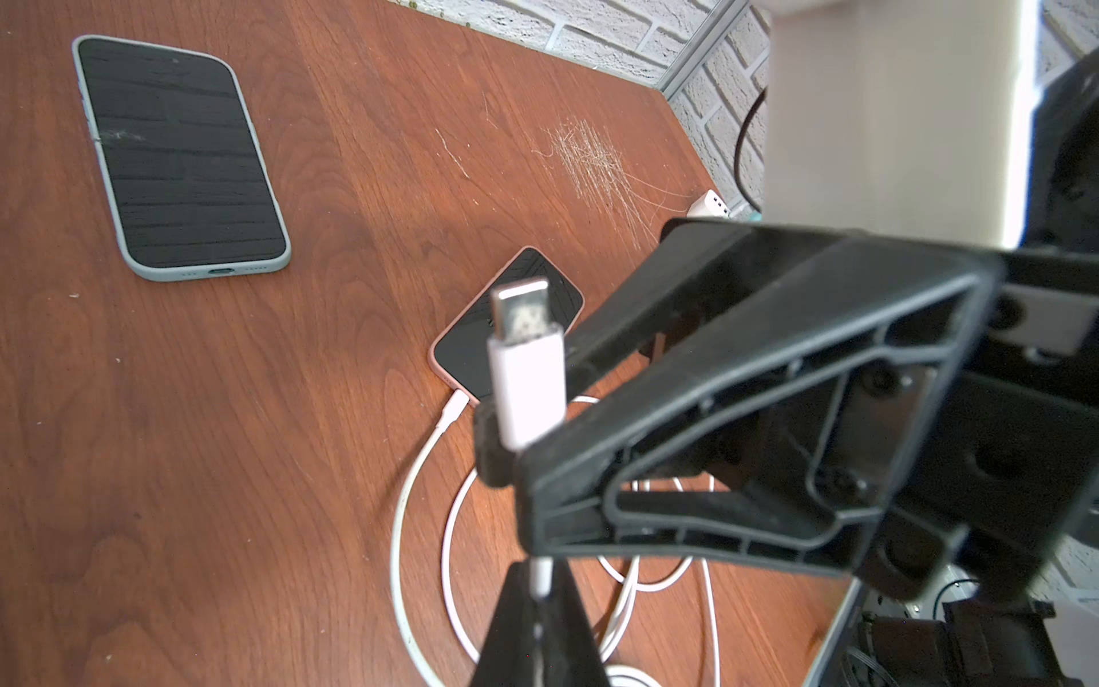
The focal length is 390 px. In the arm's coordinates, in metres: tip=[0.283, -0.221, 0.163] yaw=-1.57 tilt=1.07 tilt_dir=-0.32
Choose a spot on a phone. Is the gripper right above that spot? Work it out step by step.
Phone: at (196, 216)
Where the gripper would land: (405, 575)
Error right in the picture: about -0.147 m
Error up in the picture: about 0.165 m
Picture right, in the arm's axes = (cos(yaw), sin(yaw)) = (cos(-1.57), sin(-1.57)) = (0.001, -1.000)
Picture up, in the arm's axes = (-sin(yaw), cos(yaw)) = (1.000, 0.001)
Move = error right * picture right + error up * picture up = -0.147 * (0.001, -1.000) + 0.165 * (1.000, 0.001) = (0.165, 0.147) m
Goal = tip + move = (0.283, -0.221) + (0.165, 0.147) = (0.448, -0.074) m
Length of the move = sqrt(0.165^2 + 0.147^2) = 0.221 m
Lined up (within 0.02 m)? 0.221 >= 0.02, so no
